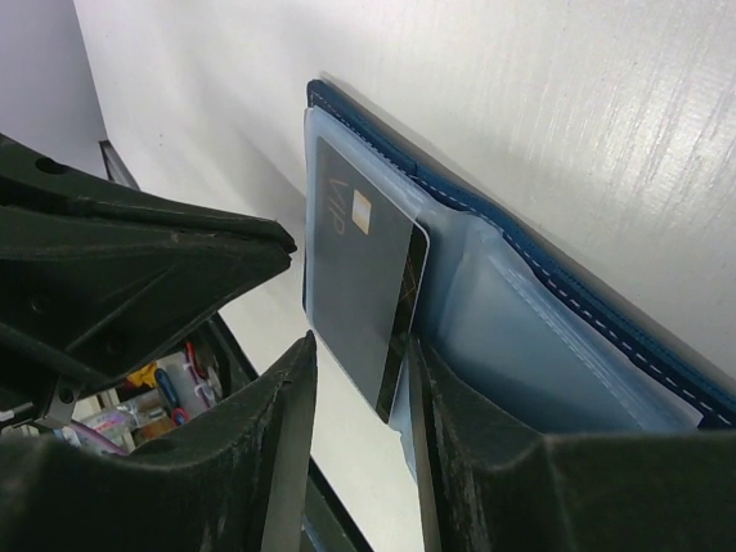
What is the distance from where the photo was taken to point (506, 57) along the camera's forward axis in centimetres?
9.9

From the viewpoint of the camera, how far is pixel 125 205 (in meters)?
0.165

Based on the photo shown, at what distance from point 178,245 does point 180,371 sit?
0.583m

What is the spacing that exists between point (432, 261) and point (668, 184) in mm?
55

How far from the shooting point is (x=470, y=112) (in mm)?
112

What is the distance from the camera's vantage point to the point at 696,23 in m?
0.071

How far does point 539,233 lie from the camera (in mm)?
106

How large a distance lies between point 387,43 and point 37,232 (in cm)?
11.2

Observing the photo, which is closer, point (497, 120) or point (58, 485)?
point (58, 485)

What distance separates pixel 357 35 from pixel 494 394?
3.98 inches

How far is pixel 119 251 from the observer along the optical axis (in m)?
0.156

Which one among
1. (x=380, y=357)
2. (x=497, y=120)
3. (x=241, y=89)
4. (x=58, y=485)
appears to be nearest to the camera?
(x=58, y=485)

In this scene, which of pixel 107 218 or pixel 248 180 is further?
pixel 248 180

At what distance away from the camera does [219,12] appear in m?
0.212

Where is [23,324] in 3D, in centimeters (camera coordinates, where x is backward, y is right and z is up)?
(-15.9, -10.7, -1.5)

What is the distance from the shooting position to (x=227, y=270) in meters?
0.174

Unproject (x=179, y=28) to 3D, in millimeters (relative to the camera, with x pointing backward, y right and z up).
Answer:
(-261, -96, 126)

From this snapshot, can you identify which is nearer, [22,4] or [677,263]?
[677,263]

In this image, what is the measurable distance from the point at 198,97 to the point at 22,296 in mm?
148

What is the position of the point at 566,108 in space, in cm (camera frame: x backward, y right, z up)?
(-9.2, 3.7, 3.1)

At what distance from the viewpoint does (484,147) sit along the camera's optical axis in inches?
4.39

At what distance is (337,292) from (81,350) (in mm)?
90

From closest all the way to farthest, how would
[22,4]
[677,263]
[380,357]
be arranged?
[677,263] < [380,357] < [22,4]
